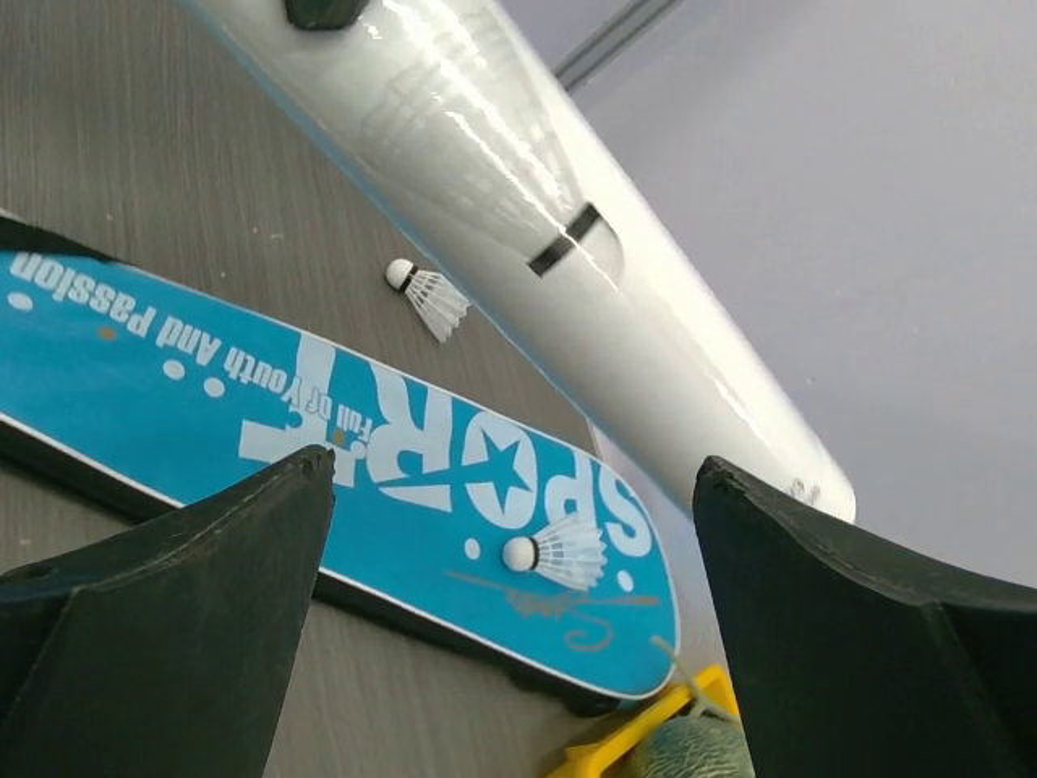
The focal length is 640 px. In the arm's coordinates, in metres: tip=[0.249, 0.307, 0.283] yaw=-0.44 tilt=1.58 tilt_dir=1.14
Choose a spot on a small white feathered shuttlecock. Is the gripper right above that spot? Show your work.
Small white feathered shuttlecock: at (438, 300)
Going straight down, the gripper lands at: (115, 671)
Error right in the image ≈ 0.135 m
Error up in the image ≈ 0.343 m
Image right, in the arm's axes = (cos(yaw), sin(yaw)) = (cos(-0.44), sin(-0.44)) = (0.905, -0.426)
Image up, in the arm's axes = (-sin(yaw), cos(yaw)) = (0.426, 0.905)
Move = error right · image right + error up · image up = 0.135 · (0.905, -0.426) + 0.343 · (0.426, 0.905) = (0.268, 0.253) m
New position = tip + move = (0.249, 0.307) + (0.268, 0.253) = (0.517, 0.560) m
Distance to move = √(0.268² + 0.253²) = 0.369 m
Lined up (within 0.02 m)? 0.369 ≥ 0.02, so no
